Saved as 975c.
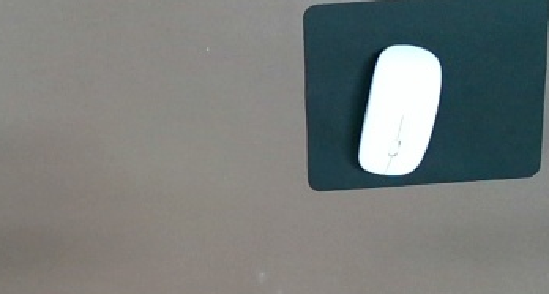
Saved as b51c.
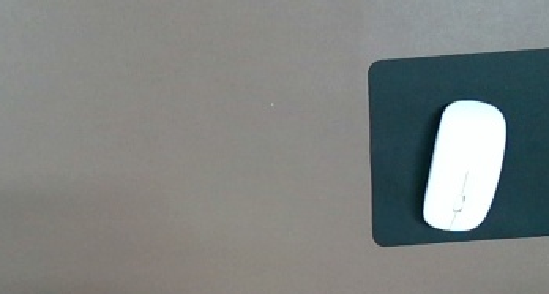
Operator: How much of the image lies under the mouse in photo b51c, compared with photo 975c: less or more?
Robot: less
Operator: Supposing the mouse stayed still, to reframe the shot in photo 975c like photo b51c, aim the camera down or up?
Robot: up
